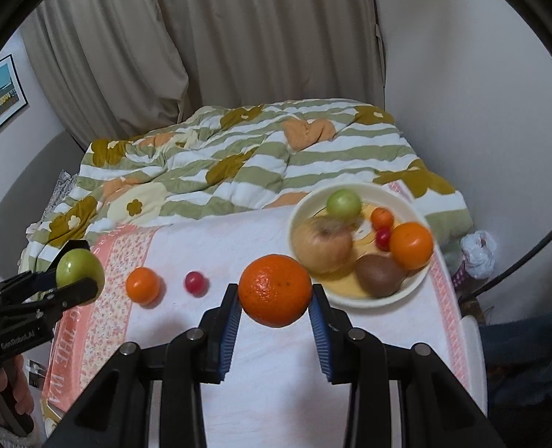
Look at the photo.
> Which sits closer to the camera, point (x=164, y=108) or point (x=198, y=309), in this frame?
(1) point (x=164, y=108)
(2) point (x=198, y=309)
2
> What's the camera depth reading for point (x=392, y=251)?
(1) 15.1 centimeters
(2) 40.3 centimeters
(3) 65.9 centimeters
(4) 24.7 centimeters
4
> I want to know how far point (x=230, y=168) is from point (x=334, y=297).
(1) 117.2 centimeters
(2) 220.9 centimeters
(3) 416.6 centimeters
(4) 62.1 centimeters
4
